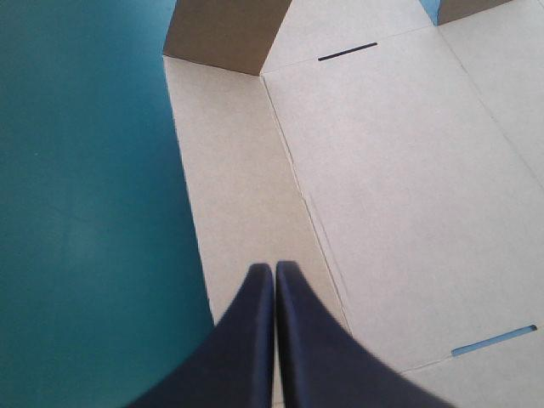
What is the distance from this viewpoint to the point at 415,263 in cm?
32.3

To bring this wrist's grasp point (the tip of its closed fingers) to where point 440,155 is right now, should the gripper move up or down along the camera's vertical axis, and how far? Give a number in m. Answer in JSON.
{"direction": "up", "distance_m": 0.055}

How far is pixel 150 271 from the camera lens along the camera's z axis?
0.341 m

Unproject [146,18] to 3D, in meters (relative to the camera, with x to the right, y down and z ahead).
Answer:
(-0.134, -0.182, 0.467)

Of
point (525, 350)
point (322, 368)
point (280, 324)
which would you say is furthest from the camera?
point (525, 350)

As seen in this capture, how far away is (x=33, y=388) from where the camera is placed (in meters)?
0.308

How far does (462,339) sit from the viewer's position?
0.296m

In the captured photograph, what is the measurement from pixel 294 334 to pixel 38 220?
1.162 feet

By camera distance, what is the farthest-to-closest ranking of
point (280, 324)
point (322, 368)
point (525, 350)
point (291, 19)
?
1. point (291, 19)
2. point (525, 350)
3. point (280, 324)
4. point (322, 368)

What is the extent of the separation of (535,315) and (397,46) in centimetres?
26.9

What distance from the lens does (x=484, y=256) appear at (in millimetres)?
321

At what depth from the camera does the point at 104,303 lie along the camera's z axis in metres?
0.332

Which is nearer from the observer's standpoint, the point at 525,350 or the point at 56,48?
the point at 525,350

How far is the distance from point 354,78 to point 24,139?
32.4cm

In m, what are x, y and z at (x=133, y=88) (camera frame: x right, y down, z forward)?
(-0.136, -0.095, 0.426)

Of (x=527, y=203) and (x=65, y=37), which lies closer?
(x=527, y=203)

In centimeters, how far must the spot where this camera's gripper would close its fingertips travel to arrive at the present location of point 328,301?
20.3

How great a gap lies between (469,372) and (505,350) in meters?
0.030

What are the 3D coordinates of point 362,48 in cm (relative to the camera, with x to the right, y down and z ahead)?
(9.5, -13.6, 42.6)

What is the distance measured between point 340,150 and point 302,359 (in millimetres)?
314

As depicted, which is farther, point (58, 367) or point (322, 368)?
point (58, 367)

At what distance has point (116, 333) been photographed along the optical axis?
1.054ft

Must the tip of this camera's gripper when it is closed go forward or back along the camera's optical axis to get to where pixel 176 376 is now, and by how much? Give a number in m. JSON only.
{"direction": "back", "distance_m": 0.053}

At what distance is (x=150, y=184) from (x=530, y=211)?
316mm

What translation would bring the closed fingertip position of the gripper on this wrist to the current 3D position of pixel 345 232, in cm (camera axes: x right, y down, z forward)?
(6.1, 0.8, 21.9)

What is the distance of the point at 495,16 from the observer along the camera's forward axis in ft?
1.411

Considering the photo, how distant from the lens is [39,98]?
43.2 cm
